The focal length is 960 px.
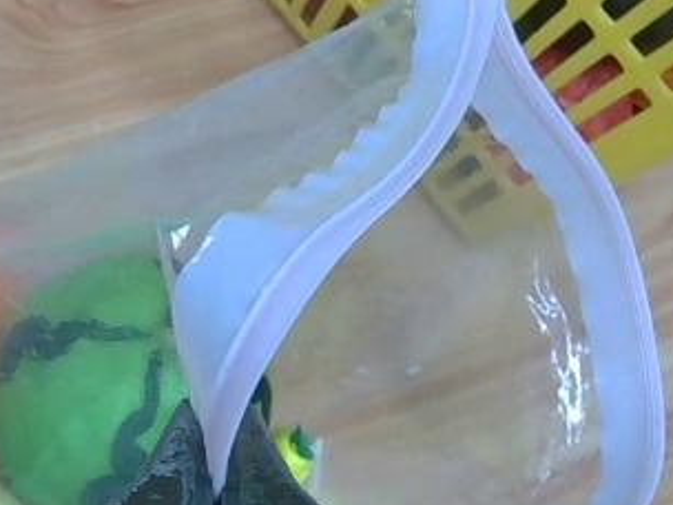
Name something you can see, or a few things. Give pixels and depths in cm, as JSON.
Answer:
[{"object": "zipper", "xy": [601, 258], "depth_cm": 20.4}]

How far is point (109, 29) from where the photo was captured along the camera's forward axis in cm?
45.7

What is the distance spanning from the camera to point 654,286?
0.52 m

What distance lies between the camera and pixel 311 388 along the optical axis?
1.407 ft

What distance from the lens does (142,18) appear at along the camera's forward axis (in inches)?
18.34

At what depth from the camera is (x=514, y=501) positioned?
0.44 metres

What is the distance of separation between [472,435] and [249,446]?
1.119 feet

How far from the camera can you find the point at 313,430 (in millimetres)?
422

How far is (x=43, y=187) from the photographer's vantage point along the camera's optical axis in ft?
1.34

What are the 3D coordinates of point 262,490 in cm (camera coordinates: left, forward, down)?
(0.8, 10.4, 2.6)

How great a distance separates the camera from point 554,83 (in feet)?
1.20

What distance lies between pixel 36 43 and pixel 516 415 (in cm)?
28.4

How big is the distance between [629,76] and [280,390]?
0.631 ft

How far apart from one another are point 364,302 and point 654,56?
6.89 inches

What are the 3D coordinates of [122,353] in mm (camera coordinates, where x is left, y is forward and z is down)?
(56, 246, 26)
